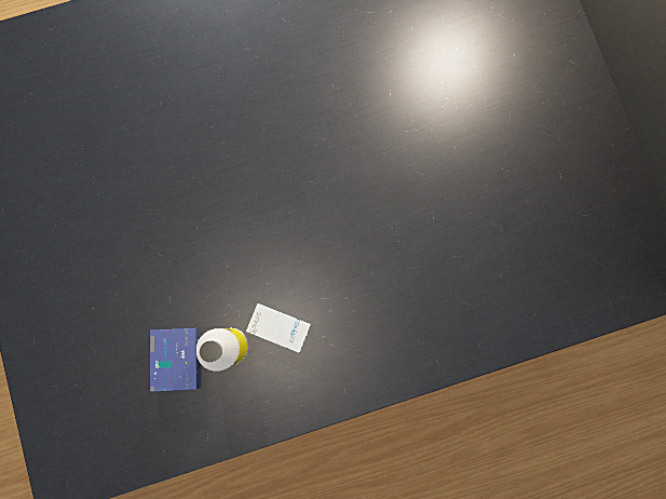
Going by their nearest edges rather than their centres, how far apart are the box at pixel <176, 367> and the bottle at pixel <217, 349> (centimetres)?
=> approx. 2 cm
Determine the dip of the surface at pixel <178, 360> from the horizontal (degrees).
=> approx. 0 deg
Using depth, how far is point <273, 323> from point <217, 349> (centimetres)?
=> approx. 15 cm
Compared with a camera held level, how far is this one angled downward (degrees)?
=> approx. 83 deg
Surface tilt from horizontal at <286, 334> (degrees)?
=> approx. 0 deg
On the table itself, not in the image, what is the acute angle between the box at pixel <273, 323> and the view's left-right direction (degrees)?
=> approx. 21 deg
